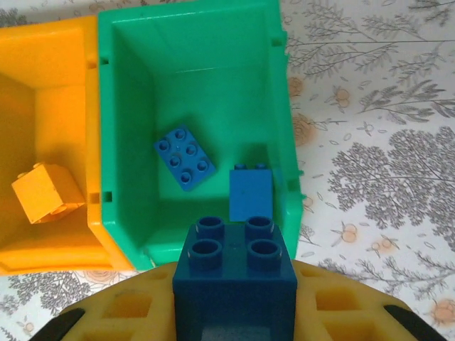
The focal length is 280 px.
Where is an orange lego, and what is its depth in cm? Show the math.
Location: (47, 192)
Opposite edges: (34, 165), (59, 215)
Size in pixels = √((59 − 34)² + (215 − 165)²) = 56 px
Real size ≈ 4.5 cm
Distance = focal length × real size ÷ size in pixels = 280 × 4.5 ÷ 56 = 22.5 cm
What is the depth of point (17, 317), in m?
0.25
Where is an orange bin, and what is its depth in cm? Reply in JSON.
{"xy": [43, 57], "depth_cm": 21.3}
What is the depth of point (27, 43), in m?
0.20
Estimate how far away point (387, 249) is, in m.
0.23
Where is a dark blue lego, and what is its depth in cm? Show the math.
Location: (234, 273)
Opposite edges: (173, 279), (296, 279)
Size in pixels = 296 − 173 = 123 px
Real size ≈ 2.9 cm
Distance = focal length × real size ÷ size in pixels = 280 × 2.9 ÷ 123 = 6.6 cm
